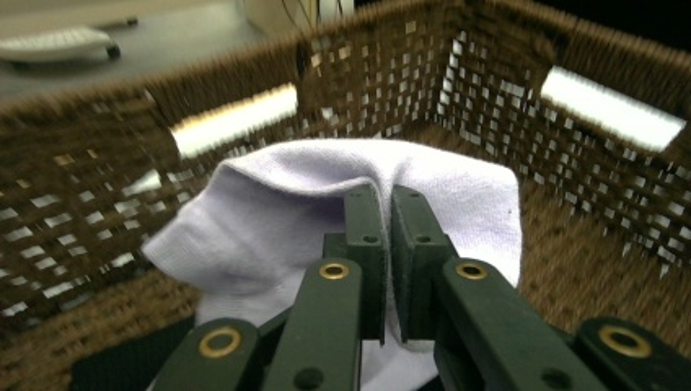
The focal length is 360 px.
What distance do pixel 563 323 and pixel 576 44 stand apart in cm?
17.0

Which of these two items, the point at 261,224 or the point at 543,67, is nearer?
the point at 261,224

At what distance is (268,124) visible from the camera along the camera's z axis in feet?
0.707

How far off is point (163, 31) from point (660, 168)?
2.069 metres

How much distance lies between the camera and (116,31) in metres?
1.725

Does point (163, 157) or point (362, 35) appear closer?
point (163, 157)

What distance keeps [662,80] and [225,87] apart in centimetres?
23.9

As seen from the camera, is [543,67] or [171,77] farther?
[543,67]

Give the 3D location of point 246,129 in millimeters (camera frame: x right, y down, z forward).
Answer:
(-58, -39, 208)

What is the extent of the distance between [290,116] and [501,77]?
0.530 ft

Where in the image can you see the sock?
(269, 220)

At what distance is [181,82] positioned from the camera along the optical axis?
16.7 centimetres

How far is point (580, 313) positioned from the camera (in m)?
0.209

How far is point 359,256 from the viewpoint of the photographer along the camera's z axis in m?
0.079

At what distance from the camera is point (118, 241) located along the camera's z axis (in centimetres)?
19.1

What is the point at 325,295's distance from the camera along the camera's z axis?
0.063m

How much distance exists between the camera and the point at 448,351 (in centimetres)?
7.3

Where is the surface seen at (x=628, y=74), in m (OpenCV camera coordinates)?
(0.165, -0.071, 0.206)
